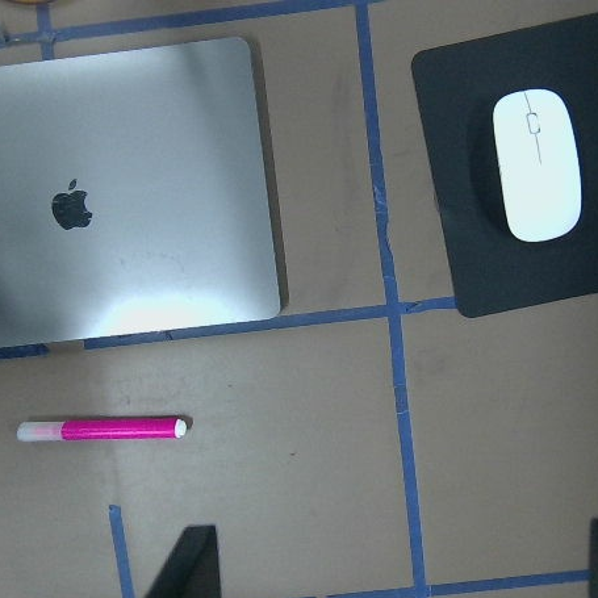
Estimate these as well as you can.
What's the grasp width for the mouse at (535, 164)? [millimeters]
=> I'd put it at 57 mm.
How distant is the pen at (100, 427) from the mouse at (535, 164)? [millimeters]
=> It's about 396 mm.
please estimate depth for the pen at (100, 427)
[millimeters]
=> I'd estimate 491 mm.
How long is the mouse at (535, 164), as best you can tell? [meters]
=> It comes to about 0.113 m.
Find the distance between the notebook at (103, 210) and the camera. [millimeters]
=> Close to 480 mm.
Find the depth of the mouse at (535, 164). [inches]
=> That's 17.9 in.
